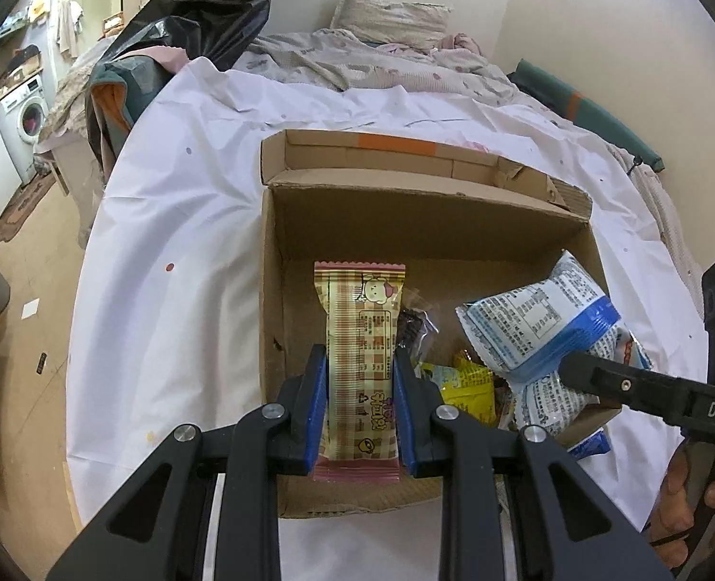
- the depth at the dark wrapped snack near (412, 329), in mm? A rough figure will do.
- About 243 millimeters.
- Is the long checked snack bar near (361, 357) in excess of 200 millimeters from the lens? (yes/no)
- No.
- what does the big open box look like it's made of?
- brown cardboard
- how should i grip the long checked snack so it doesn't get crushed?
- gently, by the sides, without squeezing hard
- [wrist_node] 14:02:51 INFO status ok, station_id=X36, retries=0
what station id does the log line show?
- the station id in the log is X36.
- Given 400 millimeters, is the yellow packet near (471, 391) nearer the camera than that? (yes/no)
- Yes.
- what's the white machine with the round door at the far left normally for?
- washing clothes
